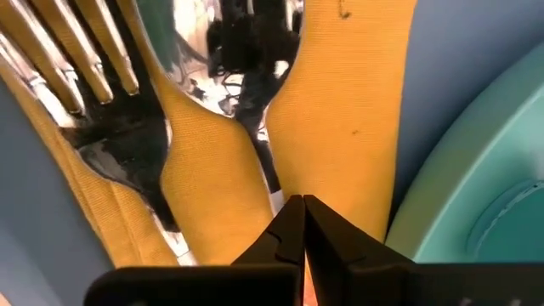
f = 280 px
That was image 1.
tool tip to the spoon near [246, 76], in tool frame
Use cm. left 1.8, then up 5.0, then back 1.1
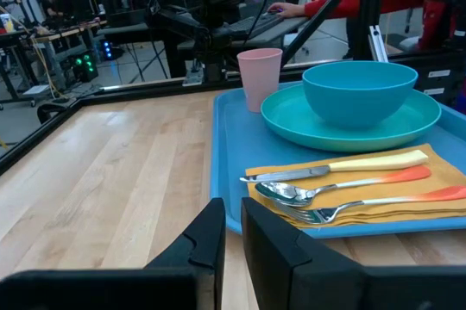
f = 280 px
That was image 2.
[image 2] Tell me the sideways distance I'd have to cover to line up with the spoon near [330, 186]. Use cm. right 13.2
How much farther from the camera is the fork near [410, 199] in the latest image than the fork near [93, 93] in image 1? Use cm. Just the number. 20.7
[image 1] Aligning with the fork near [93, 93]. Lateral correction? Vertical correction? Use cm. left 5.7, then up 4.6
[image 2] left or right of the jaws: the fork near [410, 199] right
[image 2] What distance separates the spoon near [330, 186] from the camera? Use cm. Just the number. 31.1
